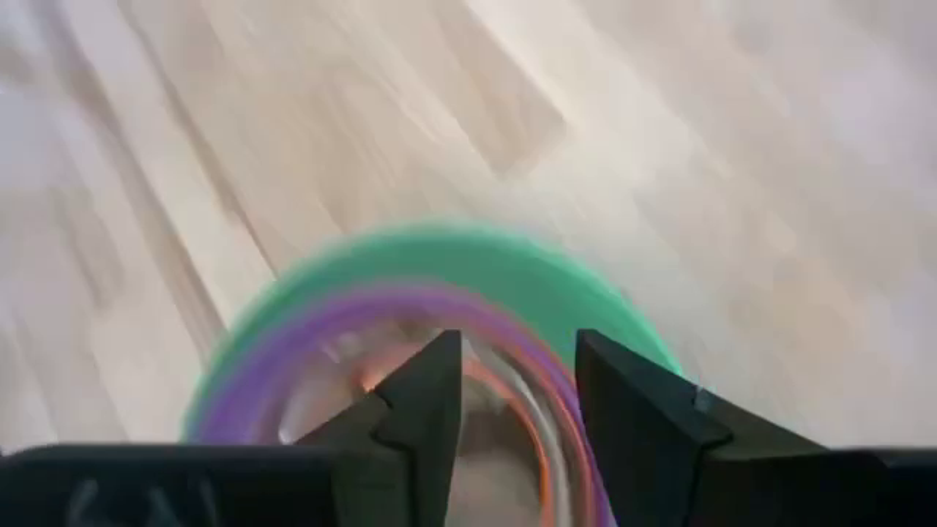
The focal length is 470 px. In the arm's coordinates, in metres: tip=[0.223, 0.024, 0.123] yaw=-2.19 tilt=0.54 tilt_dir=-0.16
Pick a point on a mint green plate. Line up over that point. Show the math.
Mint green plate: pixel (483, 256)
Where the gripper would land: (554, 335)
Error right in the image ≈ -0.031 m
Error up in the image ≈ 0.037 m
Image right, in the arm's axes = (cos(yaw), sin(yaw)) = (cos(-2.19), sin(-2.19)) = (-0.580, -0.814)
Image up, in the arm's axes = (-sin(yaw), cos(yaw)) = (0.814, -0.580)
Move = error right × image right + error up × image up = -0.031 × (-0.580, -0.814) + 0.037 × (0.814, -0.580) = (0.048, 0.004) m
Goal = tip + move = (0.223, 0.024) + (0.048, 0.004) = (0.271, 0.028) m
Distance to move = √(0.048² + 0.004²) = 0.048 m
Lined up to begin with (within 0.02 m)? 0.048 ≥ 0.02, so no
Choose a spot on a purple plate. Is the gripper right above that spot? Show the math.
Purple plate: pixel (366, 316)
Where the gripper would land: (554, 335)
Error right in the image ≈ -0.090 m
Error up in the image ≈ 0.008 m
Image right, in the arm's axes = (cos(yaw), sin(yaw)) = (cos(-2.19), sin(-2.19)) = (-0.580, -0.814)
Image up, in the arm's axes = (-sin(yaw), cos(yaw)) = (0.814, -0.580)
Move = error right × image right + error up × image up = -0.090 × (-0.580, -0.814) + 0.008 × (0.814, -0.580) = (0.059, 0.069) m
Goal = tip + move = (0.223, 0.024) + (0.059, 0.069) = (0.282, 0.093) m
Distance to move = √(0.059² + 0.069²) = 0.091 m
Lined up (within 0.02 m)? 0.091 ≥ 0.02, so no
